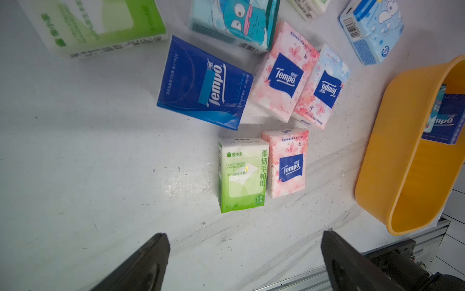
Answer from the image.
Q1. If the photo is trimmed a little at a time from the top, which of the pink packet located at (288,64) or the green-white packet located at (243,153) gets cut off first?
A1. the pink packet

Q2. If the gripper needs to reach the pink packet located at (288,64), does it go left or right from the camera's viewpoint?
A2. right

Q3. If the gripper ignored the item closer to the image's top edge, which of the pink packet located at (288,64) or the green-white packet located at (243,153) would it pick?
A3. the green-white packet

